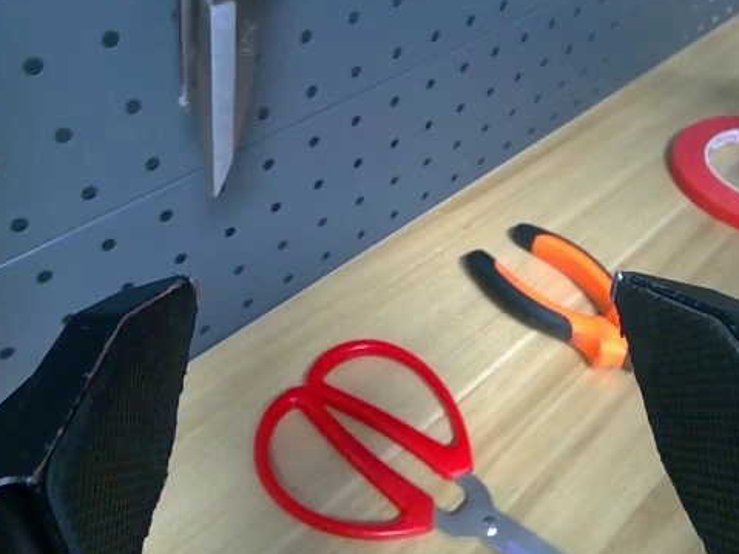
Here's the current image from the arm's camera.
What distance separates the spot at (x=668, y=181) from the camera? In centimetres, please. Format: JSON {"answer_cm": 37.5}
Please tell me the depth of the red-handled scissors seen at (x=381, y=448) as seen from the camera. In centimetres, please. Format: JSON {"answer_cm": 26.3}
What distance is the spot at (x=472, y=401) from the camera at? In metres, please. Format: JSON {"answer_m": 0.278}
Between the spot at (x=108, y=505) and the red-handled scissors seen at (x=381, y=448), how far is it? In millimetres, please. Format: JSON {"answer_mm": 203}
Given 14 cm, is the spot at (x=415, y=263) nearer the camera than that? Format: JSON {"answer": false}
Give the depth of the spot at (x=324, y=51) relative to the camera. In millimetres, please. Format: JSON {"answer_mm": 239}
